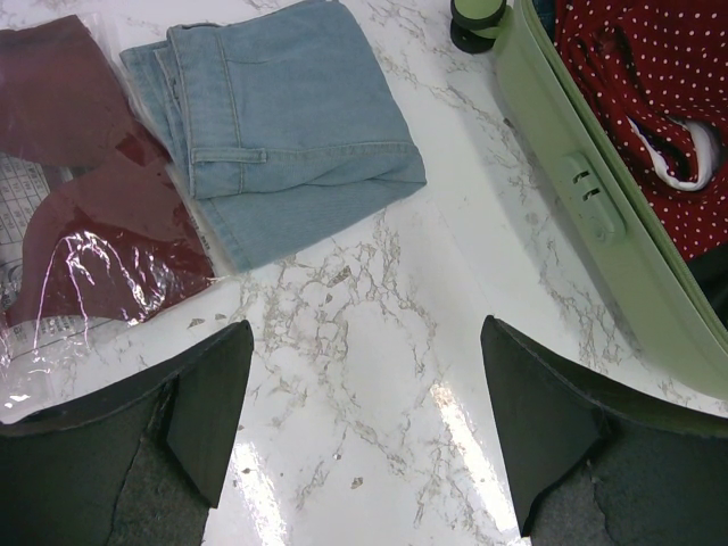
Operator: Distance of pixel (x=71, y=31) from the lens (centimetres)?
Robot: Approx. 40.6 cm.
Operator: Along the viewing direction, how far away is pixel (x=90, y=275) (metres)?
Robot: Approx. 0.347 m.
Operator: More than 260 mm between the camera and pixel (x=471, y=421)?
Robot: Yes.
